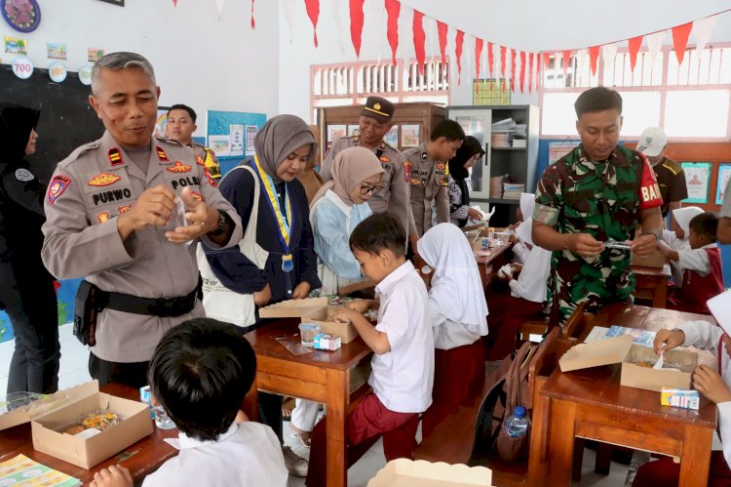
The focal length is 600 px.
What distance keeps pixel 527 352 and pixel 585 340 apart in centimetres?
24

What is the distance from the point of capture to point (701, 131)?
6840mm

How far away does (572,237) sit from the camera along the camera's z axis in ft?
8.11

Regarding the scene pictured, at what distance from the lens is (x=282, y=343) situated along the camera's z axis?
7.56ft

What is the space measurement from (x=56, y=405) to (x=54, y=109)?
151 inches

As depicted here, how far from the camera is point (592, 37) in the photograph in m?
7.18

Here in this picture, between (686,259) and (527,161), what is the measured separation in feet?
11.4

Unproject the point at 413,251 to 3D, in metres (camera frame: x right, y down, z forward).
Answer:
(0.37, 0.06, 4.56)

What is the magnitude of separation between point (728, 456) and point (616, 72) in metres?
6.48

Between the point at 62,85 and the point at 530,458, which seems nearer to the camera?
the point at 530,458

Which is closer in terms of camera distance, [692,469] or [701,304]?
[692,469]

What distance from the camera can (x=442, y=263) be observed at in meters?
3.06

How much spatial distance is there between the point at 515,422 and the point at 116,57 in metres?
1.81

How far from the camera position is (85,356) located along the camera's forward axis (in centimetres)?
448

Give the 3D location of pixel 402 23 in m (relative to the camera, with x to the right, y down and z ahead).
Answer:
(0.51, -3.09, 8.41)

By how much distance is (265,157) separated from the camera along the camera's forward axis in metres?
2.55

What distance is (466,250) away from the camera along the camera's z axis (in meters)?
3.04

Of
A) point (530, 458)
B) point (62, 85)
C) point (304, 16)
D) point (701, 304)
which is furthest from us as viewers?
point (304, 16)

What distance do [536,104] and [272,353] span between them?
6418 mm

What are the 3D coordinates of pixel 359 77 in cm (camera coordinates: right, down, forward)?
(-10, -250, 902)

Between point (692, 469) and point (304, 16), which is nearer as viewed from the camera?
point (692, 469)

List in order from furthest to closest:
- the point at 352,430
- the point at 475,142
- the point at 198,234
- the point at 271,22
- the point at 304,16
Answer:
the point at 304,16 > the point at 271,22 > the point at 475,142 > the point at 352,430 > the point at 198,234

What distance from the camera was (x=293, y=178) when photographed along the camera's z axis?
2.65m
